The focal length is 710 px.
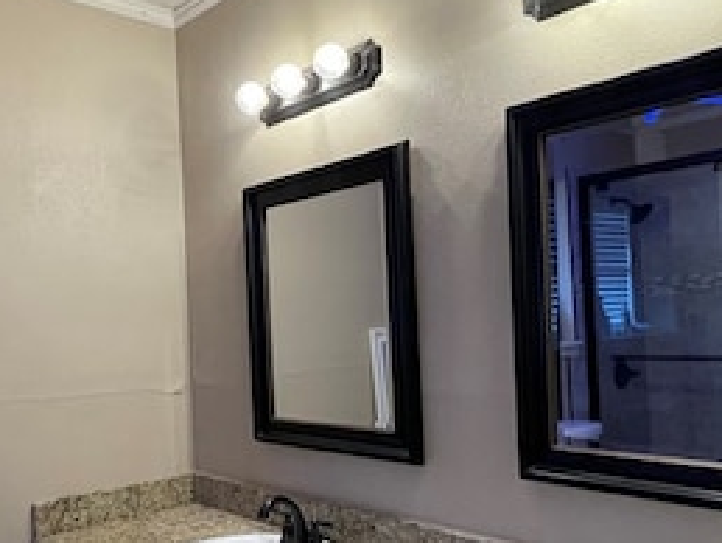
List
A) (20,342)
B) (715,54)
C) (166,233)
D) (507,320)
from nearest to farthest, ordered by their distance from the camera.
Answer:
(715,54)
(507,320)
(20,342)
(166,233)

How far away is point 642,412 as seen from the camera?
4.64 ft

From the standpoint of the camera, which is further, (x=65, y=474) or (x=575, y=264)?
(x=65, y=474)

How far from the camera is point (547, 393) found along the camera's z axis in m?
1.52

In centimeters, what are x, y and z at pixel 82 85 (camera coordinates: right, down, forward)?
(-88, -58, 218)

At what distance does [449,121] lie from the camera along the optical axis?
1710 millimetres

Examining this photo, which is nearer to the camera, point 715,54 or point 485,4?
point 715,54

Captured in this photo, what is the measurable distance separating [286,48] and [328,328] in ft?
2.67

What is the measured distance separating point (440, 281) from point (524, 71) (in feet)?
1.59

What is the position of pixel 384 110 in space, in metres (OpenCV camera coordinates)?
(0.04, -0.39, 1.84)

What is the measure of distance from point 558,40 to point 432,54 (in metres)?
0.31

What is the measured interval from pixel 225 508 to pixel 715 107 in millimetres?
1692

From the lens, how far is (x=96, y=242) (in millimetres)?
2170

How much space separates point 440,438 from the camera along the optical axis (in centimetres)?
170

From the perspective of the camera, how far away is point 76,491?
6.70 feet

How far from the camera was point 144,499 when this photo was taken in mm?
2183

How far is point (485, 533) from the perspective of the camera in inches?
63.5

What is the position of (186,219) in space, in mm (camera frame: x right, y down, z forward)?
(-611, -170, 2396)

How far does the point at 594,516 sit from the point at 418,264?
670mm

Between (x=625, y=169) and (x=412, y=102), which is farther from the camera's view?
(x=412, y=102)

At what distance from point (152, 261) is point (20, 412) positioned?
0.64 metres

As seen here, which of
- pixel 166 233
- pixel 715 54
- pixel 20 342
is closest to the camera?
pixel 715 54

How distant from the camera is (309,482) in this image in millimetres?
1977
